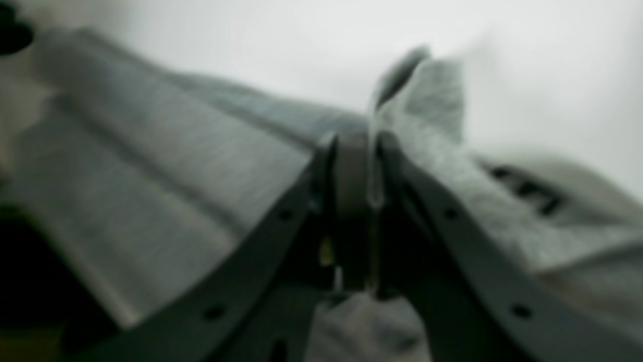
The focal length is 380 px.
Estimate depth: the spot at pixel 555,42. Give it in cm.
=> 19.0 cm.
Let me check the distance from the spot at pixel 240,284 to the spot at pixel 489,267. Give it in cm.
=> 4.3 cm.
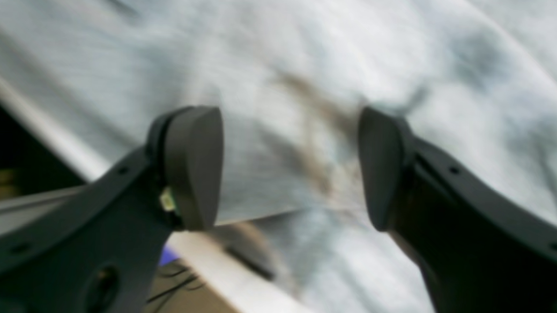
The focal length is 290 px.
Estimate depth: the spot at pixel 225,236. Give it in cm.
=> 19.0 cm.
Let me check the distance from the spot at pixel 437,54 to the spot at pixel 225,236. Give it in cm.
=> 15.6 cm.
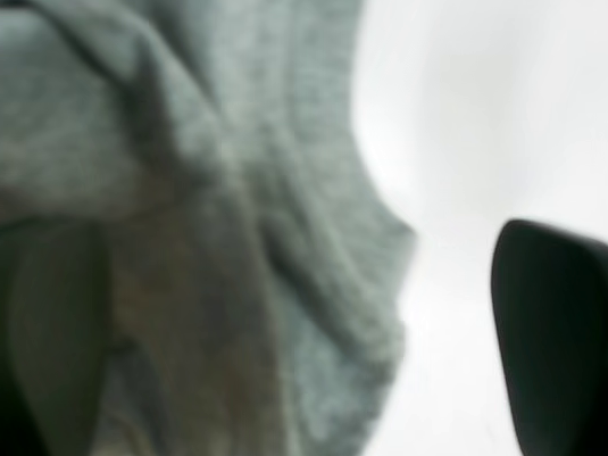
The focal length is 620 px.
Estimate depth: the spot at pixel 44,68. Give it in cm.
=> 10.9 cm.
Let me check the distance from the spot at pixel 283,146 to the spot at pixel 376,55. Give it in cm.
=> 3.9 cm.
